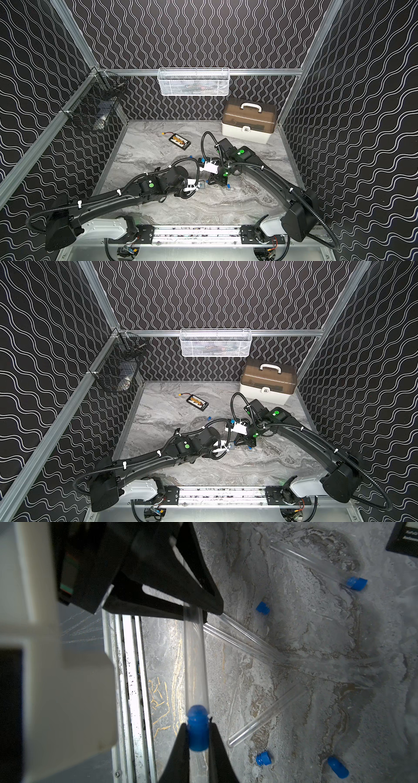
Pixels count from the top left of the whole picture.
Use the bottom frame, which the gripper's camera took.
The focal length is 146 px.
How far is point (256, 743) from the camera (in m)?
0.24
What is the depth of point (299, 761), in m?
0.23
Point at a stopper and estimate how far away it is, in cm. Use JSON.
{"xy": [198, 736], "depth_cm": 8.6}
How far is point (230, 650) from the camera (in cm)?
26.2
